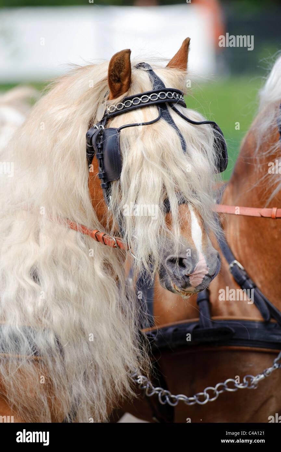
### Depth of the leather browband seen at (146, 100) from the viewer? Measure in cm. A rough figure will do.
175 centimetres

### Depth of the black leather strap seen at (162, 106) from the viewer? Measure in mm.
1765 millimetres

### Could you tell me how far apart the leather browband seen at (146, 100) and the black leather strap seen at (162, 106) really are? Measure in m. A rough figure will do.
0.05 metres

